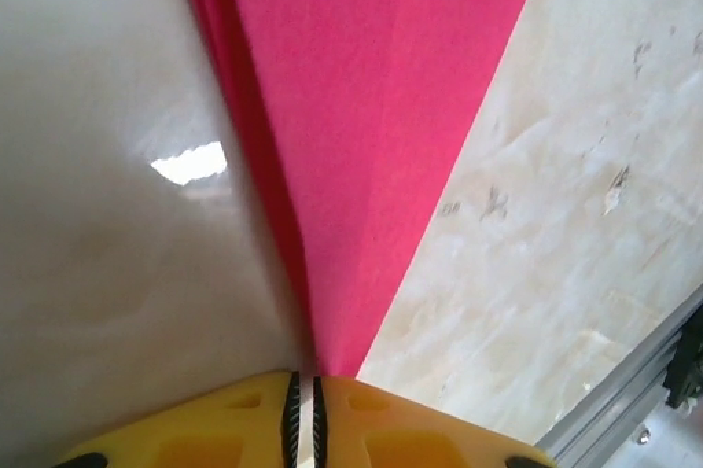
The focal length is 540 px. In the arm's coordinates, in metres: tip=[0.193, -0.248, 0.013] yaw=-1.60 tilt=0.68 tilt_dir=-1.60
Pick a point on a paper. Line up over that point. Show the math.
Paper: at (379, 76)
Where the gripper would land: (297, 393)
Offset right in the picture ~ 0.012 m
Offset up in the picture ~ 0.054 m
Picture right, in the arm's axes = (cos(yaw), sin(yaw)) = (cos(-1.60), sin(-1.60)) = (-0.029, -1.000)
Picture up, in the arm's axes = (-sin(yaw), cos(yaw)) = (1.000, -0.029)
Move = offset right * picture right + offset up * picture up = 0.012 * (-0.029, -1.000) + 0.054 * (1.000, -0.029) = (0.054, -0.014) m
Goal = tip + move = (0.193, -0.248) + (0.054, -0.014) = (0.247, -0.262) m
Length of the move = sqrt(0.054**2 + (-0.014)**2) = 0.056 m
Lined up before moving (within 0.02 m)? 0.056 >= 0.02, so no
